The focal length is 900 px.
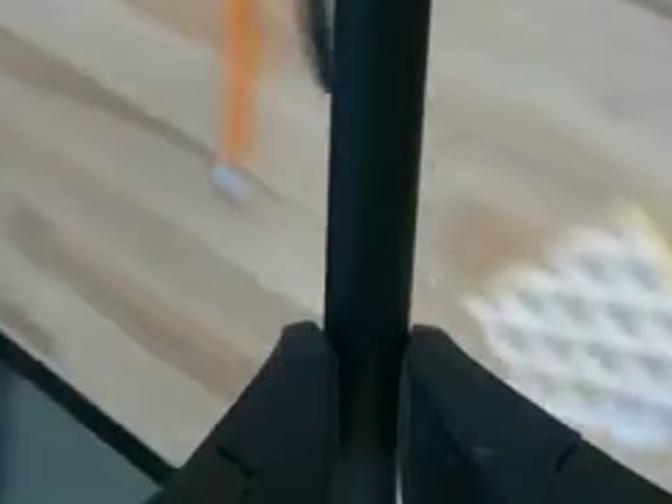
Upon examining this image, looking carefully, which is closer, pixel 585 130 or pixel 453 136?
pixel 585 130

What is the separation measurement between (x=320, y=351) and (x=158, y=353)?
1.283 feet

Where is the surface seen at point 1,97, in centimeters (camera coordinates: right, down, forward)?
(-18.1, -8.4, 47.6)

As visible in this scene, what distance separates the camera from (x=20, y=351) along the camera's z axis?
545 millimetres

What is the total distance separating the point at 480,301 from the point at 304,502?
0.987 ft

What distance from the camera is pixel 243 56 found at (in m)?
0.382

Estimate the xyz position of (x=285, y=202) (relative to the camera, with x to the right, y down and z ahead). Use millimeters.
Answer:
(-23, -22, 396)

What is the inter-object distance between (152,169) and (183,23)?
0.251 ft

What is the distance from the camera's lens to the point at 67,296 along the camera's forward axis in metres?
0.500

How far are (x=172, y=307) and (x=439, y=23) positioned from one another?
209mm

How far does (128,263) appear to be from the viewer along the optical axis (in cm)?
46.4

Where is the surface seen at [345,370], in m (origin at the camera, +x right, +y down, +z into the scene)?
(0.001, 0.013, 0.104)

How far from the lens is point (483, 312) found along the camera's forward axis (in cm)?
36.3

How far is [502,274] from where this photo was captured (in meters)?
0.352

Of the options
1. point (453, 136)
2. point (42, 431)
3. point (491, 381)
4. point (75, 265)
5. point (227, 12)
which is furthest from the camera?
point (42, 431)

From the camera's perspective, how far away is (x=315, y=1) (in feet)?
1.162

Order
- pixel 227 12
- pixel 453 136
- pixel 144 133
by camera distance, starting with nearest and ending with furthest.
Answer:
1. pixel 453 136
2. pixel 227 12
3. pixel 144 133

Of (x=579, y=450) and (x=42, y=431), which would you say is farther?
(x=42, y=431)

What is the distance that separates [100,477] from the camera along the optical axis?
21.25 inches

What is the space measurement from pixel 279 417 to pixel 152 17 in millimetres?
353

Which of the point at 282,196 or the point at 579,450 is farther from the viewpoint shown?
the point at 282,196

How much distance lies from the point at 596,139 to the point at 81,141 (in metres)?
0.261

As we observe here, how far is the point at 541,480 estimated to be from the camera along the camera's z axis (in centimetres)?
7.1
